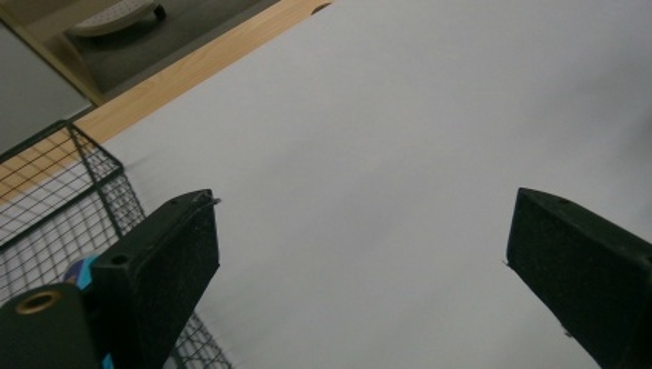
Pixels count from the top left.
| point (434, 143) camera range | 30.3 centimeters |
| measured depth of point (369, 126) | 32.6 centimeters |
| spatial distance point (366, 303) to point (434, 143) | 15.4 centimeters |
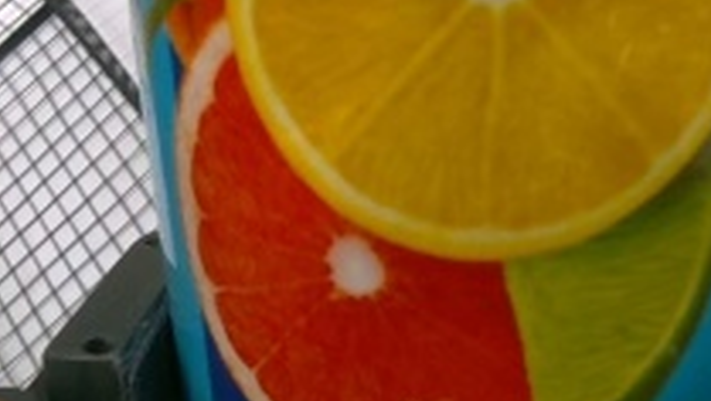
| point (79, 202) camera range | 36.3 centimeters |
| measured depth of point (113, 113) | 37.3 centimeters |
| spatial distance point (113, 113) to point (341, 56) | 34.5 centimeters |
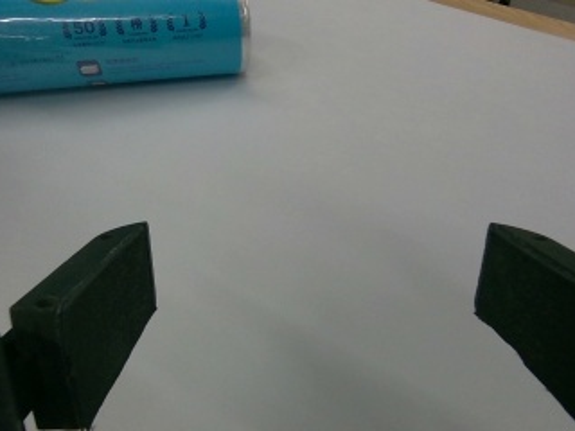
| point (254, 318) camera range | 15.6 centimeters |
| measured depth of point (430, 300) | 16.6 centimeters |
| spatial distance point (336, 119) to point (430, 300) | 12.4 centimeters |
